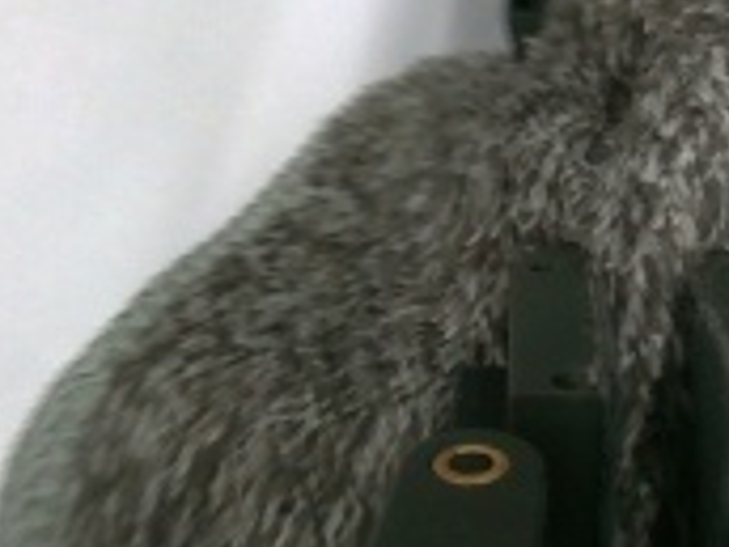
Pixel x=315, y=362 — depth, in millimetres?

Looks like 101 millimetres.

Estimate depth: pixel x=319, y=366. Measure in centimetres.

10.1 centimetres or so.

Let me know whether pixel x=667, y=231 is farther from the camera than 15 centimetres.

No.

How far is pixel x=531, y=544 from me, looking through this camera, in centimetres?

Close to 6.0 centimetres.

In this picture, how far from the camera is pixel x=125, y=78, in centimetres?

It's about 22.6 centimetres away.

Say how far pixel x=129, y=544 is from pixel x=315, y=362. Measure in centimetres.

About 2.5 centimetres, straight-line.

